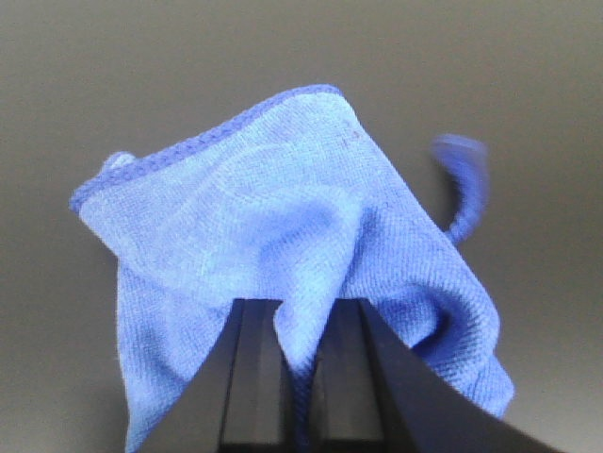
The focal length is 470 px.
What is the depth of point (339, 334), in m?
0.096
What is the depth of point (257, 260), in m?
0.145
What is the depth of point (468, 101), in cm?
18.9
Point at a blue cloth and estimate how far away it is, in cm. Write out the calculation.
Location: (284, 244)
Opposite edges: (118, 285), (455, 245)
Apparent span = √((455 − 118)² + (285 − 245)²) = 339 px
True span ≈ 10.5 cm
Distance = focal length × true span / apparent span = 470 × 10.5 / 339 = 14.6 cm
